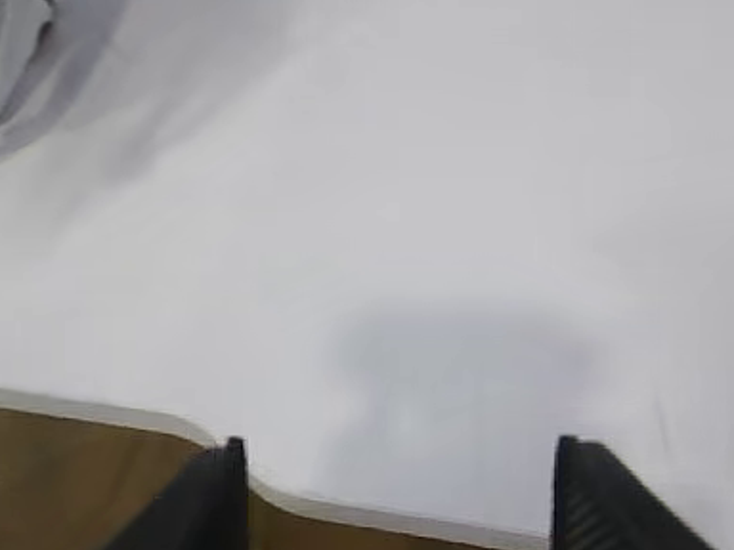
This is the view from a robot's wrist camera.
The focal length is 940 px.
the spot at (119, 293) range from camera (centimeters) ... 40.0
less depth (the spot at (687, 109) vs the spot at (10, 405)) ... spot at (10, 405)
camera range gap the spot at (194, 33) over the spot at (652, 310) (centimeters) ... 12.4
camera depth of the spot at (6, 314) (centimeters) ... 39.6
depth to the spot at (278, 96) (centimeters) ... 46.8
